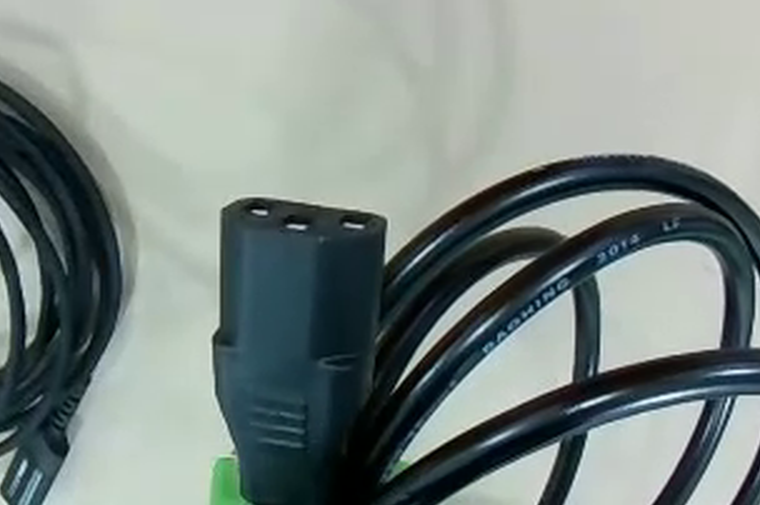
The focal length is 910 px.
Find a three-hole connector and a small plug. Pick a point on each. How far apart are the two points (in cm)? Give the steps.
Three-hole connector: at (286, 331), depth ≈ 11.9 cm
Small plug: at (36, 473), depth ≈ 29.1 cm
Gap in the image plane ≈ 9.9 cm
Depth gap = 29.1 - 11.9 = 17.2 cm
Total distance = √(gap in the image plane² + depth gap²) = √(9.9² + 17.2²) = 19.8 cm
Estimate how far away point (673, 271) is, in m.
0.27
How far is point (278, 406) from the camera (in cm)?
12.4
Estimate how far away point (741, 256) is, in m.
0.15
